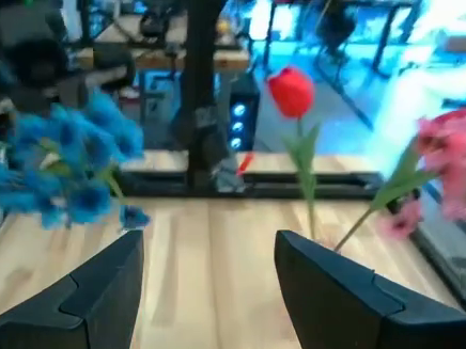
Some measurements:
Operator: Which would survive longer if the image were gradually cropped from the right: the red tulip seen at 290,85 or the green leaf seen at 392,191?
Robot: the red tulip
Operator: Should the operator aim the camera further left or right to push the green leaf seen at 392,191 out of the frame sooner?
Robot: left
